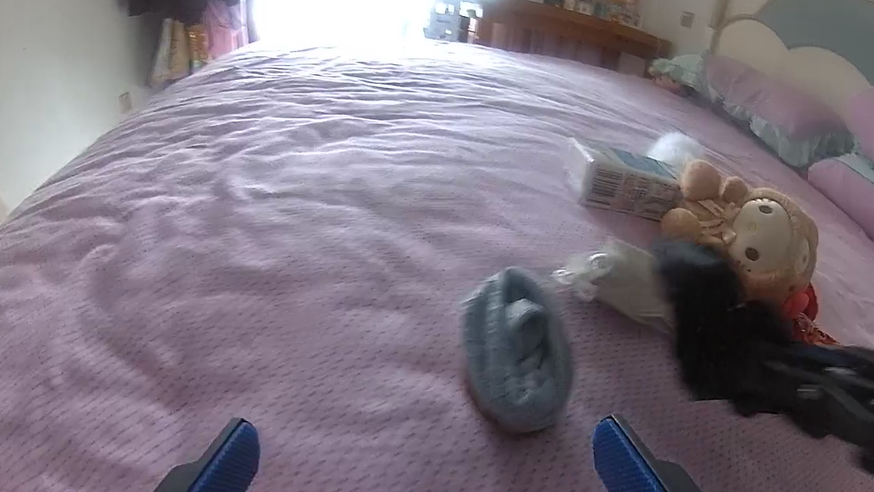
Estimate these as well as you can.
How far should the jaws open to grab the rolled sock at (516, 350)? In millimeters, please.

Just about 40 millimeters.

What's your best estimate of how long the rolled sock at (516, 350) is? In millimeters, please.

63 millimeters end to end.

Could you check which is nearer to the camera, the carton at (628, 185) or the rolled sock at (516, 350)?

The rolled sock is closer.

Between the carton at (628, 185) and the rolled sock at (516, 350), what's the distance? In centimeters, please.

It's about 21.9 centimeters.

